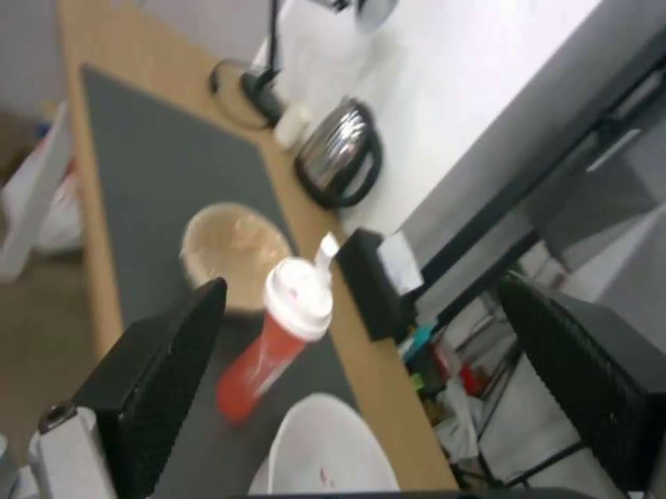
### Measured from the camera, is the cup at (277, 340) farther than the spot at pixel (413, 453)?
no

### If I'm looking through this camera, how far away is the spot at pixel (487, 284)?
around 139cm

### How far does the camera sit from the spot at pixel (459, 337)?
around 194cm

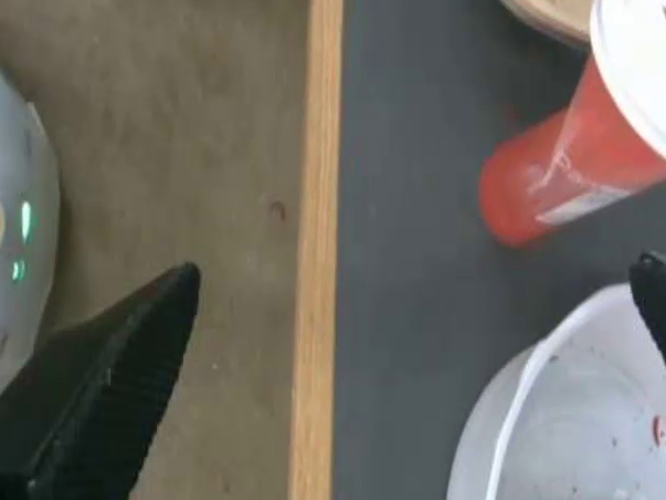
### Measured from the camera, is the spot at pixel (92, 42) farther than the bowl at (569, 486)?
yes

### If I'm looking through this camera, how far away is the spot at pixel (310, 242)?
around 35cm

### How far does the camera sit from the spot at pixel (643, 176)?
around 22cm

